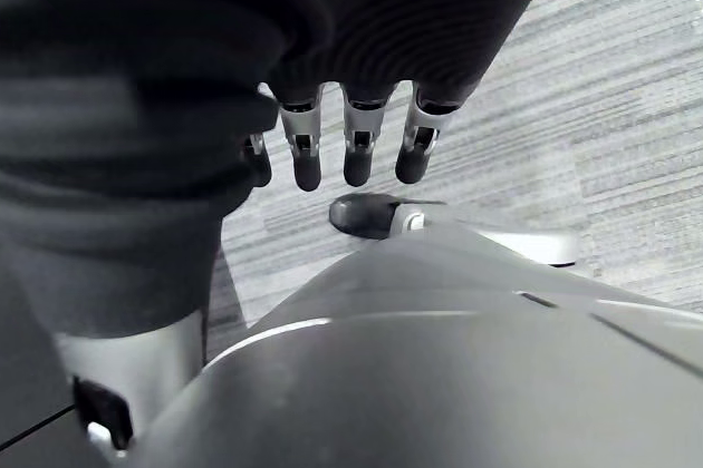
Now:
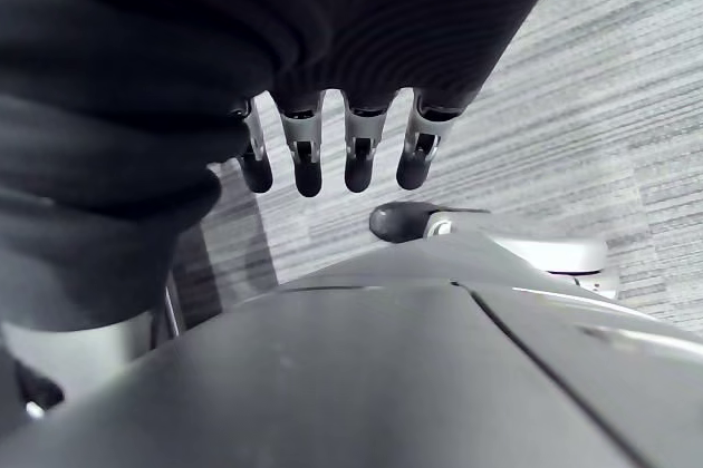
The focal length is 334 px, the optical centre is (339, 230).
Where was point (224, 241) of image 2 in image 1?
hidden
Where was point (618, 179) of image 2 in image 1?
[561, 173]
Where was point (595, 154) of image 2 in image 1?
[541, 148]
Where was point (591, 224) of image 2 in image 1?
[538, 215]
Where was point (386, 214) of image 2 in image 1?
[346, 206]
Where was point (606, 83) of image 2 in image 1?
[552, 80]
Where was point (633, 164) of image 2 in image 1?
[574, 158]
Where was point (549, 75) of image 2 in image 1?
[501, 70]
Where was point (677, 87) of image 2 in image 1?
[615, 87]
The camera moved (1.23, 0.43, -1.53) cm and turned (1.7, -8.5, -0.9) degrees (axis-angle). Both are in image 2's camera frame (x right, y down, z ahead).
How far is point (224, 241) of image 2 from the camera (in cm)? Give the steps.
Match in image 1: hidden, so can't triangulate
Depth by eye ≈ 66.8 cm
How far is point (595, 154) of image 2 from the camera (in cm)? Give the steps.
Match in image 1: (541, 148)
Lens distortion: small
With the camera's turn undone = (541, 148) rotated by (-1.7, 8.5, 0.9) degrees = (615, 154)
Shift in x = 615 - 595 = 20 px
Pixels from centre = 615 - 339 = 276 px
Depth = (focal length · move right - pixels from centre · move ahead) / shift = (334 · 1.23 - 276 · (-1.53)) / 20 = (410.82 - (-422.28)) / 20 = 833.1 / 20 = 41.7 cm
